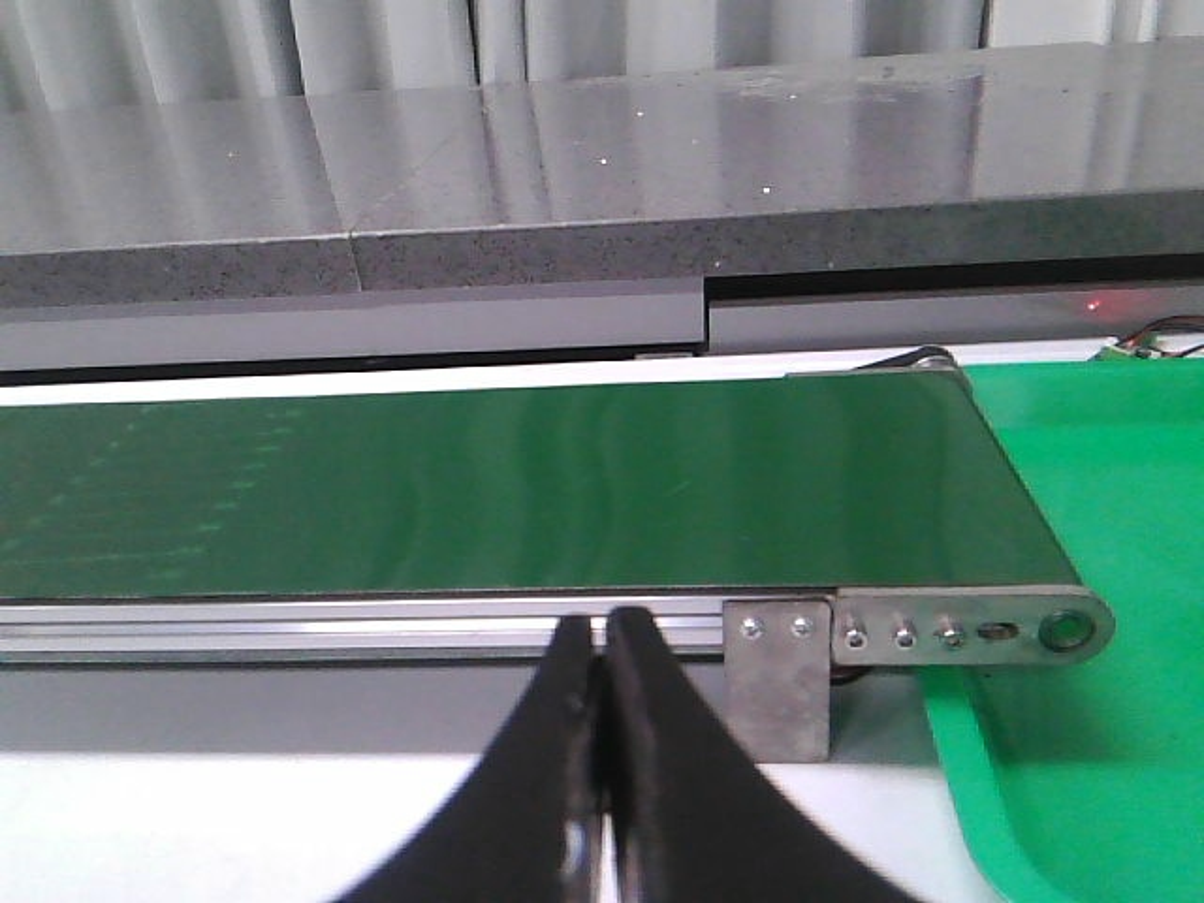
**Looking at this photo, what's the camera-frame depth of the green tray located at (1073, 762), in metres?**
Roughly 0.304 metres from the viewpoint.

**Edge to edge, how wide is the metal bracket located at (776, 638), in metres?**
0.032 metres or so.

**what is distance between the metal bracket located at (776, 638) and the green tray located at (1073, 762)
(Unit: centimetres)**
Somewhere around 10.8 centimetres.

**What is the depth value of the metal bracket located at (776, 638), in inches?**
I'd say 11.5 inches.

